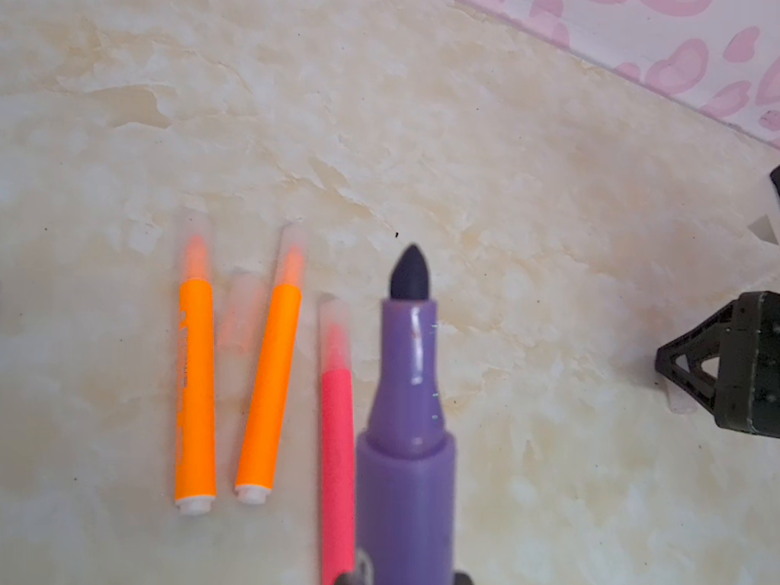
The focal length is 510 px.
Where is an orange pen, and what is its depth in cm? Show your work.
Location: (277, 347)
Endpoints: (251, 504), (297, 226)
Size in the image = √((297 - 251)² + (504 - 226)²) = 282 px
Actual size ≈ 14.1 cm
Depth = focal length × actual size / size in the image = 510 × 14.1 / 282 = 25.5 cm
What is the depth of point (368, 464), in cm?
7.0
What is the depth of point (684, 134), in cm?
50.6
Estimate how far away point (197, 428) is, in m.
0.217
